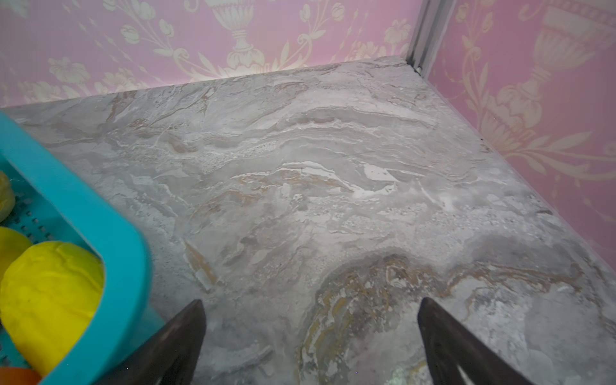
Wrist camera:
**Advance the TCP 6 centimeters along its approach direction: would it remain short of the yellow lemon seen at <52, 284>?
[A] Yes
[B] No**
B

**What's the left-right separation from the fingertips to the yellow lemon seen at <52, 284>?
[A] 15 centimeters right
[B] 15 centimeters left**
B

